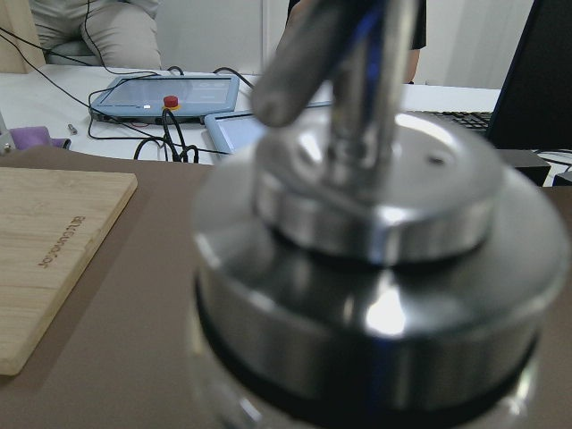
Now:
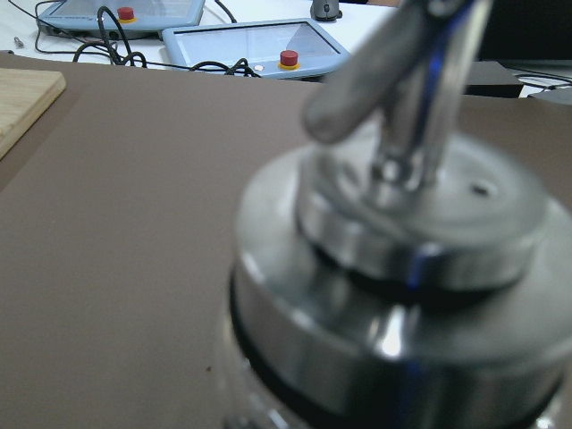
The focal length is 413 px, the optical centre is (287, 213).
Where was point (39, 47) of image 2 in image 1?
[92, 134]
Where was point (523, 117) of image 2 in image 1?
[560, 206]
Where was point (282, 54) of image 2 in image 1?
hidden
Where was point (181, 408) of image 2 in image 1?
out of view
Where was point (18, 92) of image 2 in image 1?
[99, 195]
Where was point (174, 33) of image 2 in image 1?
[216, 119]
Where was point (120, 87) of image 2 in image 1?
[185, 185]
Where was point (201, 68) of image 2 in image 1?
hidden
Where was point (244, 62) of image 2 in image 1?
hidden
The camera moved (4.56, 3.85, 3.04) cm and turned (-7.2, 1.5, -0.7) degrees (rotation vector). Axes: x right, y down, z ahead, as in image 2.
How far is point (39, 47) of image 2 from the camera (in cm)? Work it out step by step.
In image 1: (92, 134)
Lens distortion: small
With the camera's turn undone = (92, 134) rotated by (7.2, -1.5, 0.7) degrees = (73, 75)
Parallax in x = 73 - 39 = 34 px
Pixels from centre = 73 - 287 = -214 px
Depth = (focal length × move right - pixels from centre × move ahead) / parallax = (413 × 4.56 - (-214) × 3.04) / 34 = (1883.28 - (-650.56)) / 34 = 2533.84 / 34 = 74.5 cm
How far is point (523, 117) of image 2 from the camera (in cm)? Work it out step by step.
In image 1: (560, 206)
Lens distortion: small
With the camera's turn undone = (560, 206) rotated by (7.2, -1.5, 0.7) degrees = (548, 158)
Parallax in y = 158 - 117 = 41 px
Pixels from centre = 158 - 213 = -55 px
Depth = (focal length × move down - pixels from centre × move ahead) / parallax = (413 × 3.85 - (-55) × 3.04) / 41 = (1590.05 - (-167.2)) / 41 = 1757.25 / 41 = 42.9 cm
